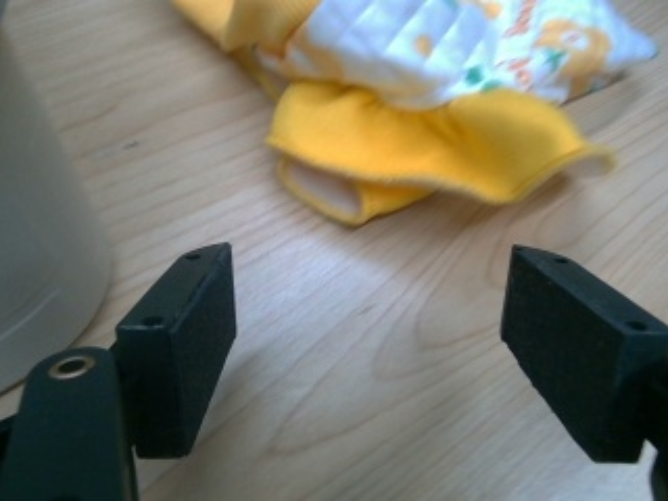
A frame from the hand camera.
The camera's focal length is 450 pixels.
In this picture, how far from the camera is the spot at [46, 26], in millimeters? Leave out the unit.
181

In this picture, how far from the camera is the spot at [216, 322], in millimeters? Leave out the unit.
81

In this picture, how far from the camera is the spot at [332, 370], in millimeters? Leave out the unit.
114

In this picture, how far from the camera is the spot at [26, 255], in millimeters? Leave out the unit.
85

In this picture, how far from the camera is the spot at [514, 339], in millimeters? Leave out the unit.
90

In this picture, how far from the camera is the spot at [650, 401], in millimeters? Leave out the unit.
64

